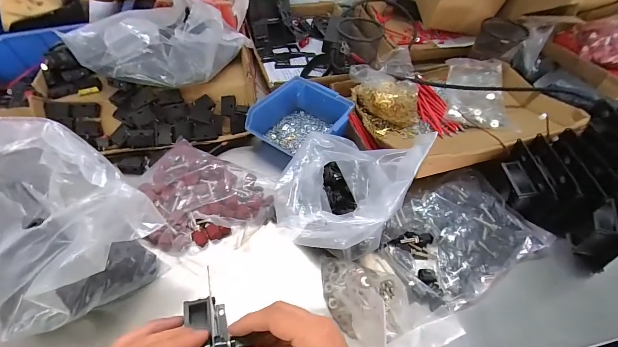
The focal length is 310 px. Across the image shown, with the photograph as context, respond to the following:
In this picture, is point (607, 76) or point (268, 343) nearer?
point (268, 343)

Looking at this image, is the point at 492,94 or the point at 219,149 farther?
the point at 492,94

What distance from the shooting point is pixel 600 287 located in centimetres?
39.6

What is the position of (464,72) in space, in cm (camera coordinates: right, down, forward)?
(29.0, -18.9, 57.6)

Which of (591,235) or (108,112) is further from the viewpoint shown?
(108,112)

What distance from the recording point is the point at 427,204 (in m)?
0.416

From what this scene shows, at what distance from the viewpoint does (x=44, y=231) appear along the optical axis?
0.256 m

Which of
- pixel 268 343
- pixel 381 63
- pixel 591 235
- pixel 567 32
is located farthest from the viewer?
pixel 567 32

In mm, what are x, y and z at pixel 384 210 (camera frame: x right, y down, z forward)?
(73, 36, 299)

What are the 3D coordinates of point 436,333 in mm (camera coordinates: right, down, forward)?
(121, 153, 294)

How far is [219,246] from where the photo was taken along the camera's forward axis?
401mm

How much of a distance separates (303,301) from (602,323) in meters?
0.371

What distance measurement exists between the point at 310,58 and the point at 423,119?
0.280m

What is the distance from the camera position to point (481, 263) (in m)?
0.384

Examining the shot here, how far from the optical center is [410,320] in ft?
1.000

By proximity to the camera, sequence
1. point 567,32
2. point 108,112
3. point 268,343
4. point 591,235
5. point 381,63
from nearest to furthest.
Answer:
1. point 268,343
2. point 591,235
3. point 108,112
4. point 381,63
5. point 567,32

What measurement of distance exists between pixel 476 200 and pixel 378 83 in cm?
24.1

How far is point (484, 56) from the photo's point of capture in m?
0.650

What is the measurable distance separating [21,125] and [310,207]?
251mm

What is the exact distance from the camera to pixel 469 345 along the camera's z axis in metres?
0.347

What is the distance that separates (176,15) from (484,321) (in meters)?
0.592

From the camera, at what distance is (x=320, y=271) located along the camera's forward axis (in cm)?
38.2

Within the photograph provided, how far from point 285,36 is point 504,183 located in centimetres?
54.0
